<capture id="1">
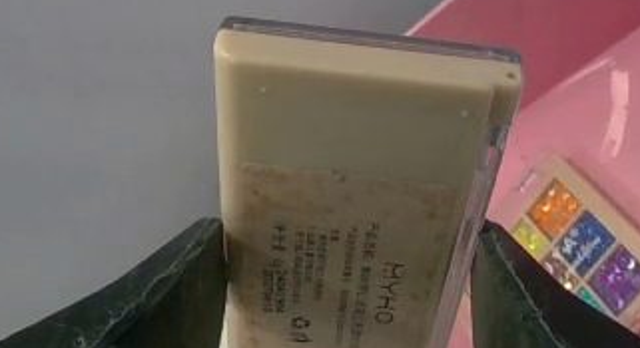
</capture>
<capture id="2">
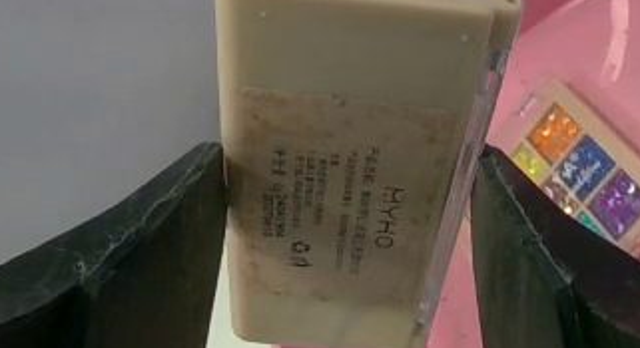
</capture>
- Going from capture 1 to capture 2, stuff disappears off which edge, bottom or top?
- top
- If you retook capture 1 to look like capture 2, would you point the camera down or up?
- down
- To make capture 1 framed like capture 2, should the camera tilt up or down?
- down
